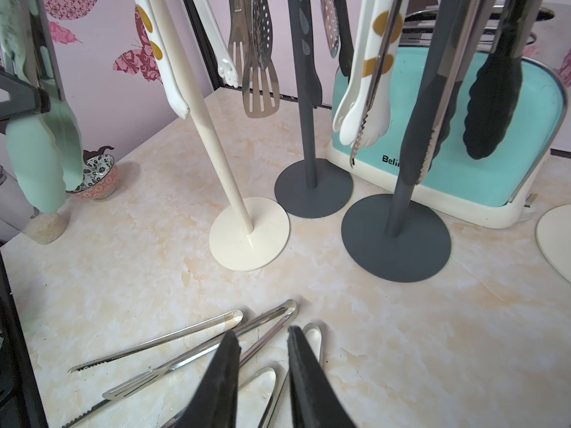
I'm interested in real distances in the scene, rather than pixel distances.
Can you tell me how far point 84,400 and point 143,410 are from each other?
0.283 ft

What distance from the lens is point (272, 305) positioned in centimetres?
32.9

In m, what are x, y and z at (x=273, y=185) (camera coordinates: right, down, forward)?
(-0.025, -0.053, 0.464)

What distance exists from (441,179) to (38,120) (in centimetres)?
43.6

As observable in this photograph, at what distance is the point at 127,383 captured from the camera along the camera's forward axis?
0.273 metres

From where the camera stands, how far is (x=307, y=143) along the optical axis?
1.209ft

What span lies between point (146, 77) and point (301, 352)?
0.804 meters

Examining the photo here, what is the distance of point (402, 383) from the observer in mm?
264

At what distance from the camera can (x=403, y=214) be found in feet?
1.072

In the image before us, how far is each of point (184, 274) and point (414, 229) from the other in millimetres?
352

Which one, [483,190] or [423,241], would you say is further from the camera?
[423,241]

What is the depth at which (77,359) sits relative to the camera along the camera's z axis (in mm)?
316

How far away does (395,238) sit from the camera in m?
0.359

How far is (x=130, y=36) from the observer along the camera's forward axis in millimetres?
578

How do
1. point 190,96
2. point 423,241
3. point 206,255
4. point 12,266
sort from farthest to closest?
point 12,266 → point 206,255 → point 423,241 → point 190,96

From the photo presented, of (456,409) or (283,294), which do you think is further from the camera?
(283,294)

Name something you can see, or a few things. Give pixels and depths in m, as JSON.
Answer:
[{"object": "cream rack", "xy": [254, 241], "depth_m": 0.390}]

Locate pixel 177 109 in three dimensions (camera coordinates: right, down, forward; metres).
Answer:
(-0.095, -0.086, 0.200)
